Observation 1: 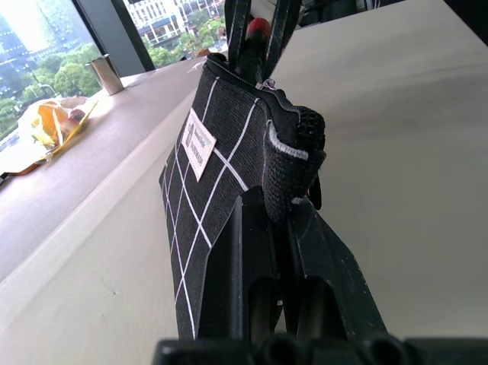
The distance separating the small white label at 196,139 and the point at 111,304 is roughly five inches.
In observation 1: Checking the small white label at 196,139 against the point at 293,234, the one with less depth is the point at 293,234.
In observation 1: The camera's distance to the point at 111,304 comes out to seven inches.
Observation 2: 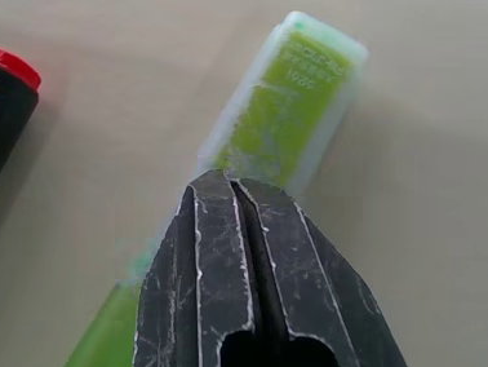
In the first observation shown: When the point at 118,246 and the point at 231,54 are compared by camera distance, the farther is the point at 118,246.
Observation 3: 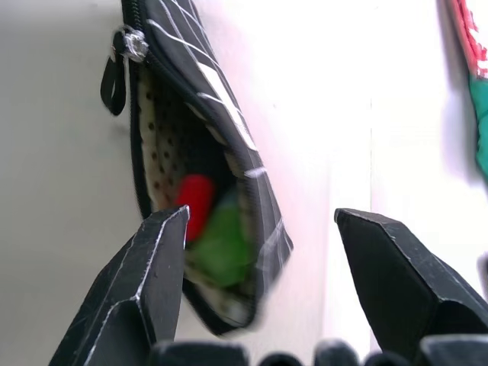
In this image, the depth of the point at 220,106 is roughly five inches.
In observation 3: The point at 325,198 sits ten inches from the camera.
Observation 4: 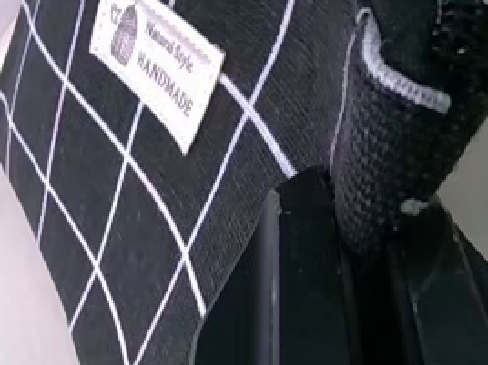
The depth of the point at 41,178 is nine inches.
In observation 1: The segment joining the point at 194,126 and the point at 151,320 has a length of five inches.
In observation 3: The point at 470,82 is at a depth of fourteen inches.
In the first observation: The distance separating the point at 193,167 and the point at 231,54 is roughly three inches.
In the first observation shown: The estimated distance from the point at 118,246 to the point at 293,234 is eight inches.
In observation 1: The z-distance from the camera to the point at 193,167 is seven inches.
